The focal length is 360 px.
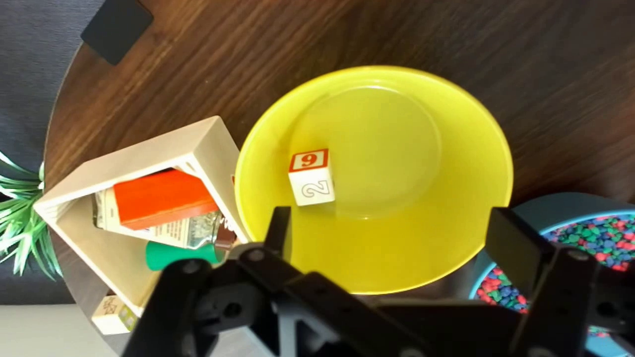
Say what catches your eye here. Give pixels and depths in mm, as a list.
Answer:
- yellow bowl [392, 163]: 290 mm
- blue bowl [565, 205]: 270 mm
- wooden box [141, 146]: 284 mm

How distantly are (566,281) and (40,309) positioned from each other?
1597 mm

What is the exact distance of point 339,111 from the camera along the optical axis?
26.8 cm

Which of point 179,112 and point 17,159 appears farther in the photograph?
point 17,159

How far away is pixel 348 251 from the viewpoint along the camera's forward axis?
0.304 meters

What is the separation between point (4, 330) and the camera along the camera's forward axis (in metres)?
1.213

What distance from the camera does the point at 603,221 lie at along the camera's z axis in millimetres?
293

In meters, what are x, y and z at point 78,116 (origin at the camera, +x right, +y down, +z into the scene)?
(-0.189, -0.050, 0.286)

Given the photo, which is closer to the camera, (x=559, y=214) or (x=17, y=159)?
(x=559, y=214)

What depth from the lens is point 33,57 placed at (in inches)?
35.42

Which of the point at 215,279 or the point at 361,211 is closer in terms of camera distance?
the point at 215,279

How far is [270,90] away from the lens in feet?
0.875

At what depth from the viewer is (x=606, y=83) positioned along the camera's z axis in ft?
0.827

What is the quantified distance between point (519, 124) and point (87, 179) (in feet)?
1.048

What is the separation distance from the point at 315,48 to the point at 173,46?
99 mm

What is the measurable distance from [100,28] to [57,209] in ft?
0.430

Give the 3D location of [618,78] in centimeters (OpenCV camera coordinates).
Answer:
(20.5, -7.0, 25.0)

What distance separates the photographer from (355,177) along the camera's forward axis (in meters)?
0.299
